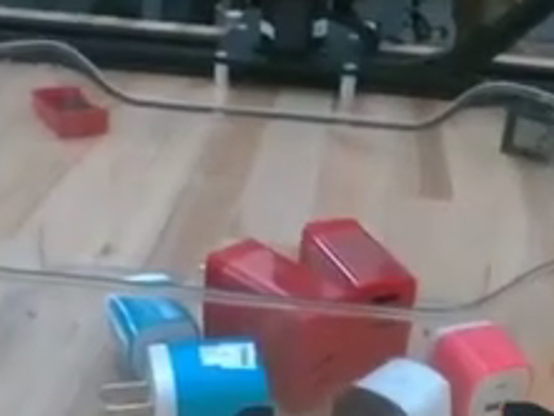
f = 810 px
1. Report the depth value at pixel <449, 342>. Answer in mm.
234
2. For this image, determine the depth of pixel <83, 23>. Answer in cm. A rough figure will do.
83
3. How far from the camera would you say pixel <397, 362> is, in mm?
240
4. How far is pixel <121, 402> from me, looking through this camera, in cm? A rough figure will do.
26
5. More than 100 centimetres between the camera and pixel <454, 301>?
Nope
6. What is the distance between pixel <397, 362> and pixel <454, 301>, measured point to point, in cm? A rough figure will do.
18
